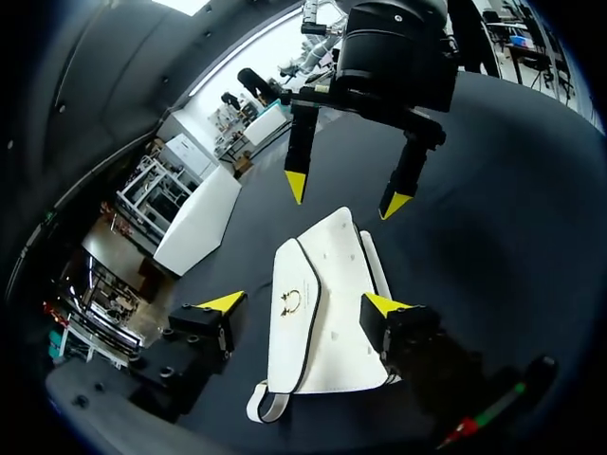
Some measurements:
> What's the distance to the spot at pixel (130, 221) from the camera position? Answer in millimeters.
2089 mm.
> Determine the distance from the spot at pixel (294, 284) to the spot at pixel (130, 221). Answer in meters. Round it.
3.10 m.
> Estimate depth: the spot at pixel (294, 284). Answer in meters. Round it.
0.22 m.
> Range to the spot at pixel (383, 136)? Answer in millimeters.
403 mm.
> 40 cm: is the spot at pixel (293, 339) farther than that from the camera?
No.
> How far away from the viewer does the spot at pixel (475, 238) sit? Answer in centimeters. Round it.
16 cm.
